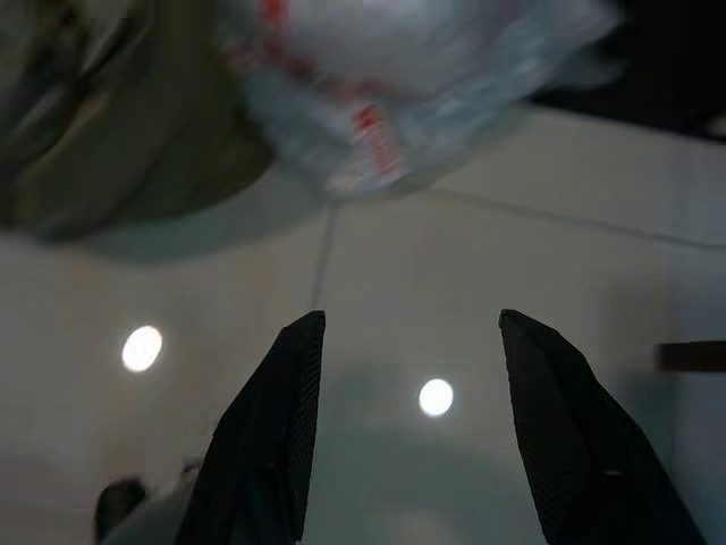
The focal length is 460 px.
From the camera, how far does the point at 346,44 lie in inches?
19.97

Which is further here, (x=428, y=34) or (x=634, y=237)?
(x=634, y=237)

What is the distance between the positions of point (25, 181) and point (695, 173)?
1.044 metres

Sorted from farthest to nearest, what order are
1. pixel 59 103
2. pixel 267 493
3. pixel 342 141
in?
pixel 342 141, pixel 59 103, pixel 267 493

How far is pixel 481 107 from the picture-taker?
26.96 inches

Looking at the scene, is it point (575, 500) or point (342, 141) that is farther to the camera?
point (342, 141)

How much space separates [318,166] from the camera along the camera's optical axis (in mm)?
653

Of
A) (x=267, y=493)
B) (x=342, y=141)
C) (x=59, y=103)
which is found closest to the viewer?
(x=267, y=493)

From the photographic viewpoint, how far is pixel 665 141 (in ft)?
2.793

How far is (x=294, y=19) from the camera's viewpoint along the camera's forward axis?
49.9 cm

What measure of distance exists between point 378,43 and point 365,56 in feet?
0.089

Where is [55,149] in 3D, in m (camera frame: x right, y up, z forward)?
(-0.292, 0.108, 0.433)

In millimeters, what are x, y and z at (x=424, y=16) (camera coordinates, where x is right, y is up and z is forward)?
(62, 248, 460)

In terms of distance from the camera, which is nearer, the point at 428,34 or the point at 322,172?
the point at 428,34

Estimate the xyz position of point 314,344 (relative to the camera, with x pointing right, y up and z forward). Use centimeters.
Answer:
(-1.0, -1.7, 9.8)

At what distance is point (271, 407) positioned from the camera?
0.077m

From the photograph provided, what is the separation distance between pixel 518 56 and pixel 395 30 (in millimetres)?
266

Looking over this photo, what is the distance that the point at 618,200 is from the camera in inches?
32.49

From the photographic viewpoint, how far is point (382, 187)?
688 millimetres

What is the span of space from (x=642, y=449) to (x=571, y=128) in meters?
0.851

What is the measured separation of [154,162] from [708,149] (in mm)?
958

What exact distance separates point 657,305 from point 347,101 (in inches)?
25.18

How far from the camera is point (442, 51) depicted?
501 mm
